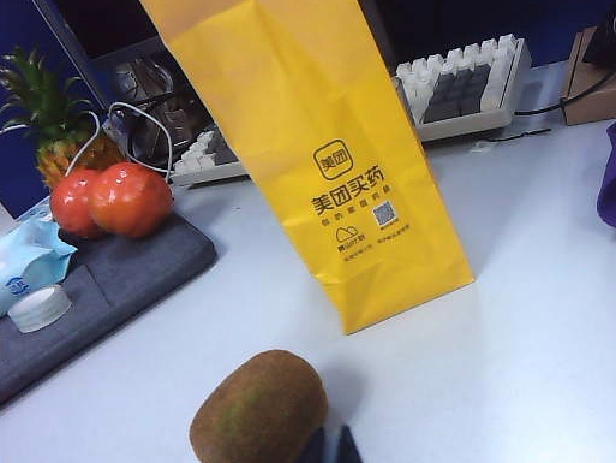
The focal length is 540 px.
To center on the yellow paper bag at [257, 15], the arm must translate left.
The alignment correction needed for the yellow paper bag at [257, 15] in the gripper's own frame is 5.7 cm to the left and 2.8 cm up.
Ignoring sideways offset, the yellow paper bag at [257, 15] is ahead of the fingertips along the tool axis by 21.9 cm.
